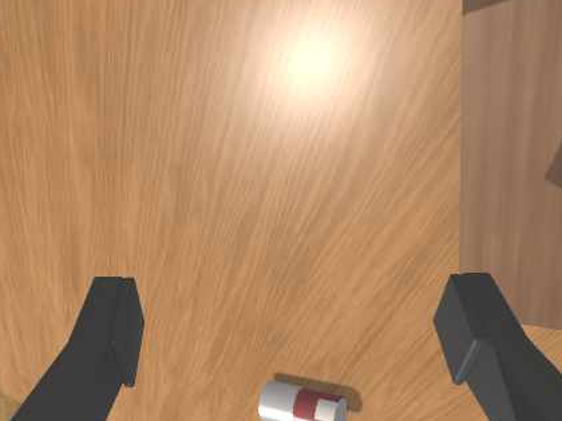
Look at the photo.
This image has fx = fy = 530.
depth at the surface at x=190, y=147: 10.1 inches
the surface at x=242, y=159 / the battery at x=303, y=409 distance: 6.5 inches
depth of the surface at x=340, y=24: 7.7 inches
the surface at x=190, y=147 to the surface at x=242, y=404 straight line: 8.7 inches
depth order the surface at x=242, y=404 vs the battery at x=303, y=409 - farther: The surface at x=242, y=404
